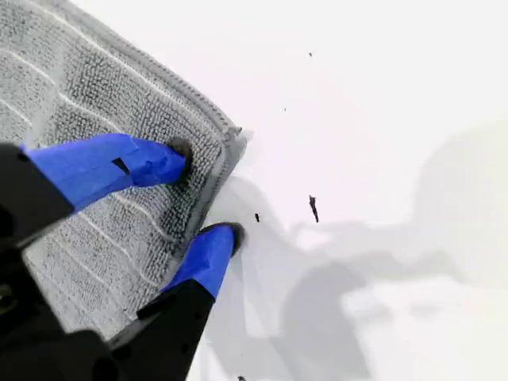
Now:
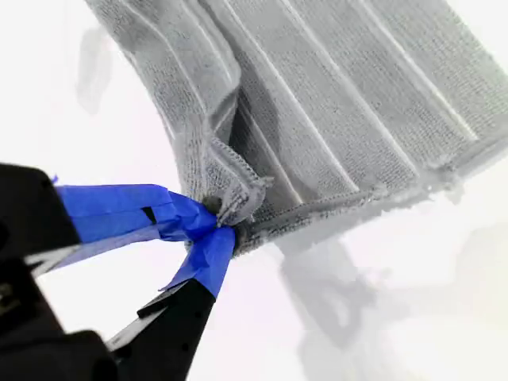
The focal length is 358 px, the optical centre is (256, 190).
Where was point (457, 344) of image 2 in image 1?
out of view
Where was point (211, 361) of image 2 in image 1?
out of view
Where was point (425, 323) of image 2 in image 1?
out of view
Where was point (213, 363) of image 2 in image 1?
out of view
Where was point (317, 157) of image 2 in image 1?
out of view
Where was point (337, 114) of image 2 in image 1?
out of view
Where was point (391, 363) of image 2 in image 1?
out of view
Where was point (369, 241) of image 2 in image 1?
out of view
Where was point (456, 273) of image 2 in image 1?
out of view
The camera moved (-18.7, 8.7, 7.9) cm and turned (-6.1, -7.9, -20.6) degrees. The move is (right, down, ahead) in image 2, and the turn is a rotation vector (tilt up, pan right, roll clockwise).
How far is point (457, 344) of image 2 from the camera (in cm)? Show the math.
Same point in image 1: out of view, so can't triangulate
Depth ≈ 16.6 cm
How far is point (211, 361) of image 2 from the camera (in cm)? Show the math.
Same point in image 1: out of view, so can't triangulate
Depth ≈ 26.1 cm
